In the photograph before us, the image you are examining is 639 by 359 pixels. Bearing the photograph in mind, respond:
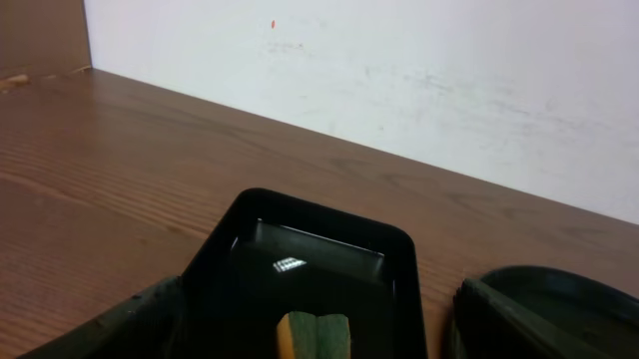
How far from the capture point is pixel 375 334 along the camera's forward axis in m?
0.28

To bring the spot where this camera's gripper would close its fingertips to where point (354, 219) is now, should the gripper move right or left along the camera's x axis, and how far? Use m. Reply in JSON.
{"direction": "right", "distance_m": 0.036}

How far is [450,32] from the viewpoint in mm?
488

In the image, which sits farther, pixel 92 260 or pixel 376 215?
pixel 376 215

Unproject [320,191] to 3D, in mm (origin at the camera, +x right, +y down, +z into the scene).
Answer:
(-1, 16, 446)

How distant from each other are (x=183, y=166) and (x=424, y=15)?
0.41 metres

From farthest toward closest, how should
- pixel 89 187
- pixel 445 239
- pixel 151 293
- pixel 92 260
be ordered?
1. pixel 445 239
2. pixel 89 187
3. pixel 92 260
4. pixel 151 293

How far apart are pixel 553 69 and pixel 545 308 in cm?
36.2

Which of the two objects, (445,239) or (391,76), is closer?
(445,239)

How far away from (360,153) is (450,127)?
0.16m

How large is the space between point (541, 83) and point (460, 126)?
0.13m

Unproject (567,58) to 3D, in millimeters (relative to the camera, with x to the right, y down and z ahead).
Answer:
(371, -185, 485)

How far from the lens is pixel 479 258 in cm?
40.9

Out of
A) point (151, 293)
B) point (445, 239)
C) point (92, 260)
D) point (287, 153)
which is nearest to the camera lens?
point (151, 293)

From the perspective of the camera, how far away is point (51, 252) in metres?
0.27

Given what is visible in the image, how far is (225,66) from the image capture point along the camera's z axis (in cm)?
56.2

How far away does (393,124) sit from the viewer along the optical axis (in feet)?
1.88

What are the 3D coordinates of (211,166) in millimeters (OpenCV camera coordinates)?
(-148, -19, 433)

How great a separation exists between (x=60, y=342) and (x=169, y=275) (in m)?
0.25

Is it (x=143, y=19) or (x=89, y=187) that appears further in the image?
(x=143, y=19)

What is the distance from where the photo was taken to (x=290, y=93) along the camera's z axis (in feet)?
1.87

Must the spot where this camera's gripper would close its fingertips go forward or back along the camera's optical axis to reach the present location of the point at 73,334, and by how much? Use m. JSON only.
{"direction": "back", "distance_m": 0.035}

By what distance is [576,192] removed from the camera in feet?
1.94

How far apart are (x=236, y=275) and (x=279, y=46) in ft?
1.28

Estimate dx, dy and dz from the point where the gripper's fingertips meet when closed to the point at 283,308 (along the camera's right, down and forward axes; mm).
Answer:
(-32, 76, 182)

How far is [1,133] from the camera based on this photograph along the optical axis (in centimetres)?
38.5

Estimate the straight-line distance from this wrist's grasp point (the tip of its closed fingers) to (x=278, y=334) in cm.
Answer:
17.0
